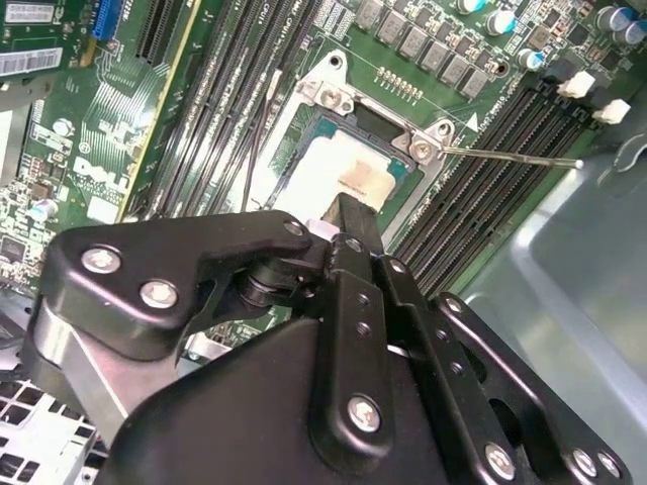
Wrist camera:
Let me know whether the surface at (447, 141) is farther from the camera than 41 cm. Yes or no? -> No
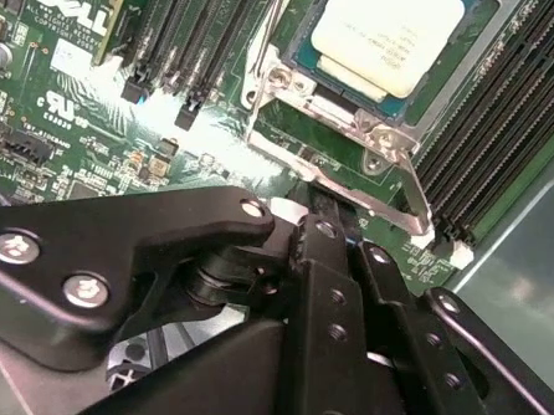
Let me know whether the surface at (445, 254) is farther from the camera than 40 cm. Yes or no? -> No
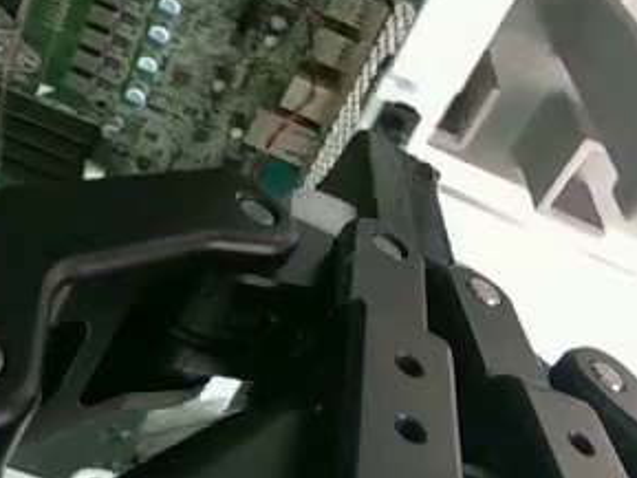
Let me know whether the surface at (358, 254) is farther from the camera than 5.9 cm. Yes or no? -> Yes
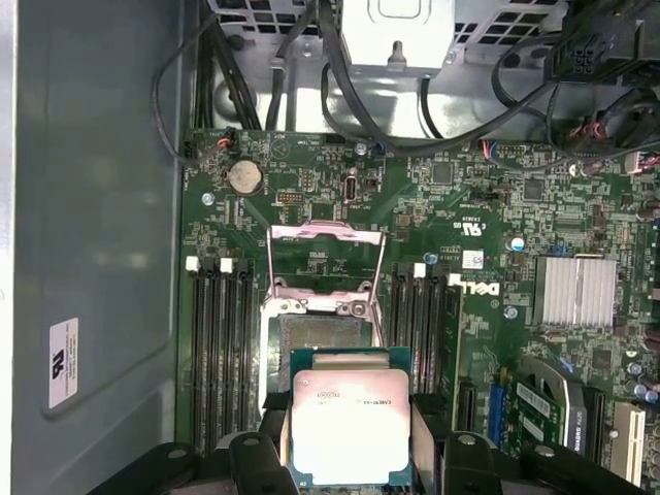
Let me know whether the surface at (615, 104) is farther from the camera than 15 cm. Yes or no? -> Yes
